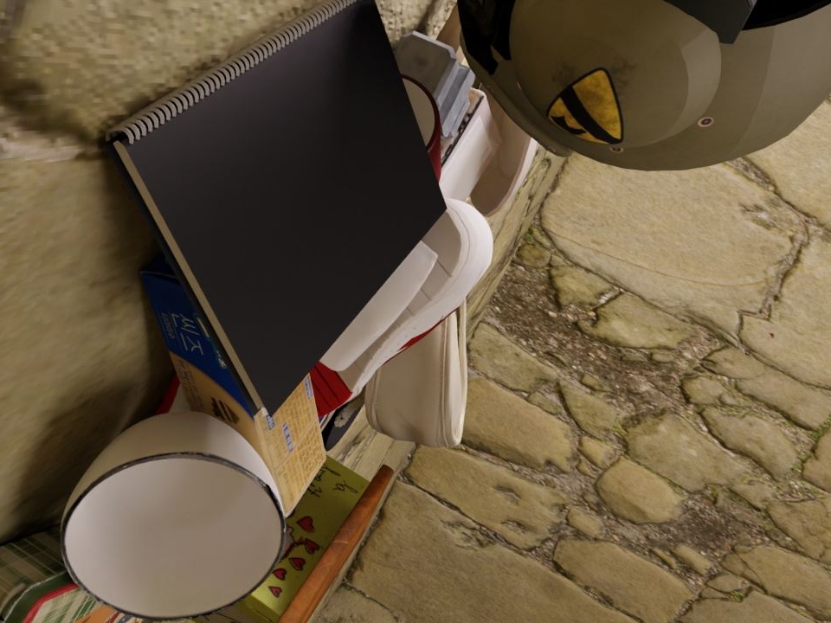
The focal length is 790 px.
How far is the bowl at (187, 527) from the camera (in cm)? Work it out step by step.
Edges: (62, 518), (285, 517)
Real span ≈ 12.5 cm
Span in the image = √((285 - 62)² + (518 - 517)²) = 223 px
Depth = focal length · real span / span in the image = 790 · 12.5 / 223 = 44.3 cm
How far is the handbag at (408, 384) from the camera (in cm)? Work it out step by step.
Edges: (457, 309), (457, 446)
Real span ≈ 13.4 cm
Span in the image = 446 - 309 = 137 px
Depth = focal length · real span / span in the image = 790 · 13.4 / 137 = 77.3 cm
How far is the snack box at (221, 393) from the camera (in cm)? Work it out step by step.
Edges: (140, 272), (323, 465)
Real span ≈ 16.1 cm
Span in the image = √((323 - 140)² + (465 - 272)²) = 266 px
Depth = focal length · real span / span in the image = 790 · 16.1 / 266 = 47.8 cm
